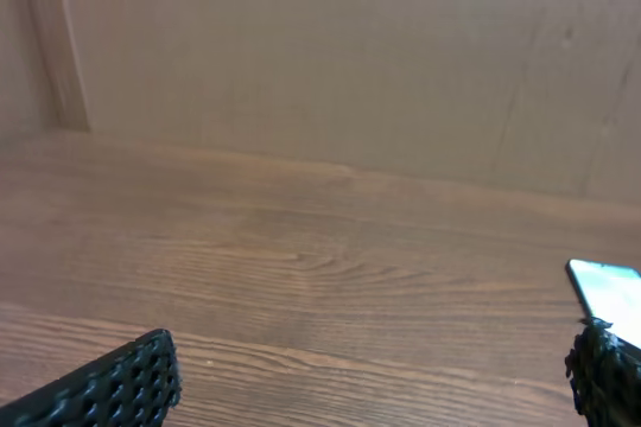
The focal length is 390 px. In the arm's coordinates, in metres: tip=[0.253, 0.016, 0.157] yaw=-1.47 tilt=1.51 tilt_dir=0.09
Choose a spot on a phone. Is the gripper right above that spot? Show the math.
Phone: pixel (617, 298)
Going straight down, the gripper lands: below the picture
Offset right in the picture ≈ 0.272 m
Offset up in the picture ≈ 0.225 m
Picture right, in the arm's axes = (cos(yaw), sin(yaw)) = (cos(-1.47), sin(-1.47)) = (0.101, -0.995)
Picture up, in the arm's axes = (-sin(yaw), cos(yaw)) = (0.995, 0.101)
Move = offset right × picture right + offset up × picture up = 0.272 × (0.101, -0.995) + 0.225 × (0.995, 0.101) = (0.251, -0.248) m
Target = tip + move = (0.253, 0.016) + (0.251, -0.248) = (0.504, -0.232) m
Distance to move = √(0.251² + (-0.248)²) = 0.353 m
Lined up (within 0.02 m)? 0.353 ≥ 0.02, so no
